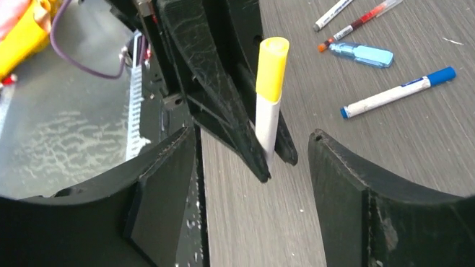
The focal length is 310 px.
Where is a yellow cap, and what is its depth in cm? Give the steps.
Pixel: (275, 45)
Edges: (257, 66), (284, 71)
Size in pixels = √((284 - 257)² + (71 - 66)²) = 27 px
Physical size ≈ 1.2 cm
Distance from the camera = focal length · physical size / size in pixels = 310 · 1.2 / 27 = 13.8 cm
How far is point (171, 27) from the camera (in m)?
0.17
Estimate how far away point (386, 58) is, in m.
0.41
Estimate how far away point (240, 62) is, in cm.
20.0
